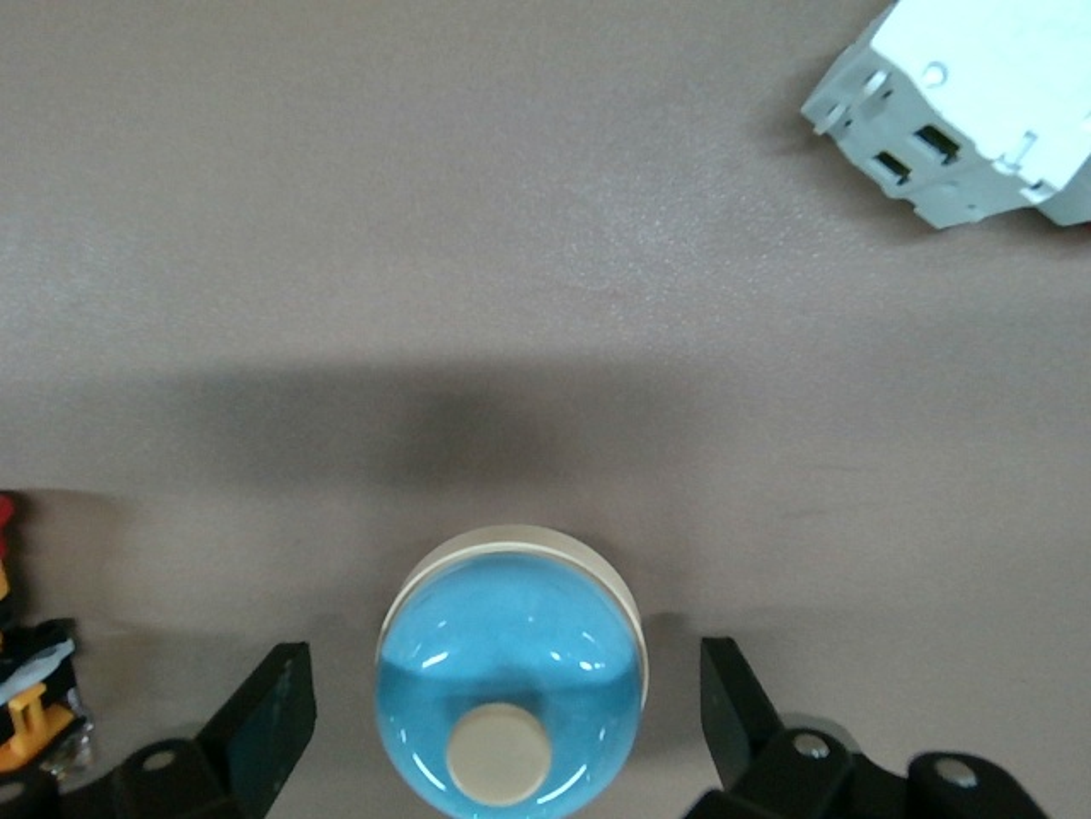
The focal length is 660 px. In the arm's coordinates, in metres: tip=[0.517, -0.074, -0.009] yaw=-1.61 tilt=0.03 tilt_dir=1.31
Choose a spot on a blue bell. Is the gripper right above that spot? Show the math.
Blue bell: at (512, 666)
Going straight down, the gripper lands at: (505, 652)
Offset right in the image: about 0.005 m
Offset up in the image: about 0.016 m, after correcting for the viewing angle (in raw pixels, the point is below the landing spot)
Image right, in the arm's axes = (cos(yaw), sin(yaw)) = (cos(-1.61), sin(-1.61)) = (-0.039, -0.999)
Image up, in the arm's axes = (-sin(yaw), cos(yaw)) = (0.999, -0.039)
Move = offset right * image right + offset up * image up = 0.005 * (-0.039, -0.999) + 0.016 * (0.999, -0.039) = (0.016, -0.006) m
Goal = tip + move = (0.517, -0.074) + (0.016, -0.006) = (0.533, -0.080) m
Distance to move = sqrt(0.016^2 + (-0.006)^2) = 0.017 m
Lined up (within 0.02 m)? 0.017 < 0.02, so yes
